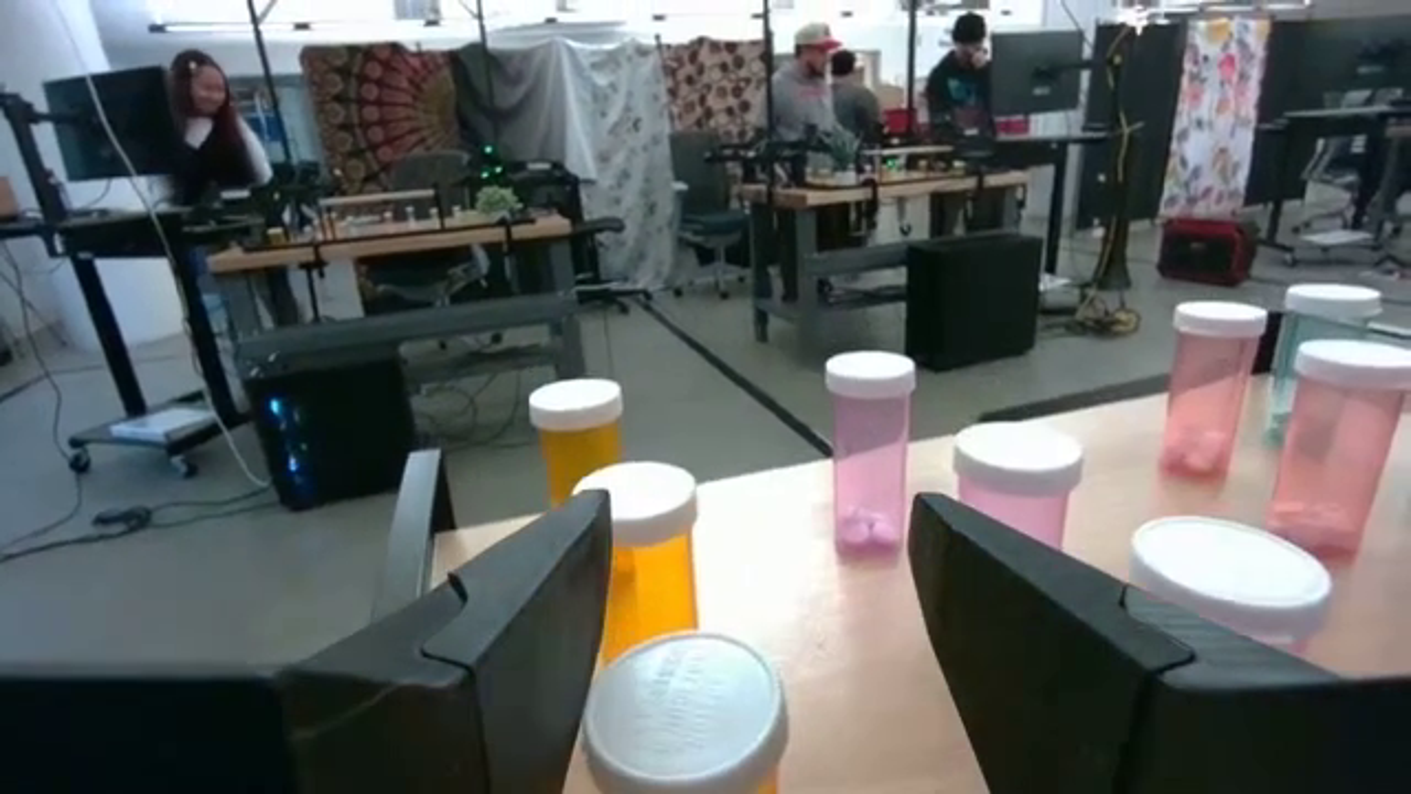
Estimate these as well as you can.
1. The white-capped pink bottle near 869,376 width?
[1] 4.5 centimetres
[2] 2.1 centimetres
2
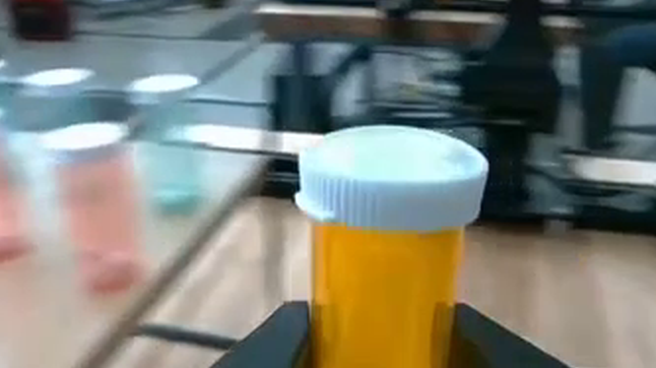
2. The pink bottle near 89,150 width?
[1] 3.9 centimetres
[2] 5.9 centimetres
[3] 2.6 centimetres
3
